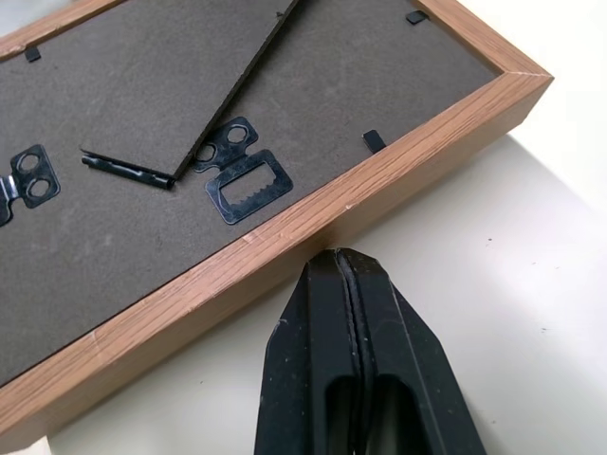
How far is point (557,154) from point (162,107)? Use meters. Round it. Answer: Around 0.12 m.
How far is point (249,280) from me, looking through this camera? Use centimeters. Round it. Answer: Approximately 8 cm.
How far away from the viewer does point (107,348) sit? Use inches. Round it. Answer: 3 in, roughly.
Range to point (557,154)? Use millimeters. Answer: 119 mm, roughly.
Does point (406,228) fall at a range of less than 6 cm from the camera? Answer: No.
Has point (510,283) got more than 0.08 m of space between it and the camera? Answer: Yes.
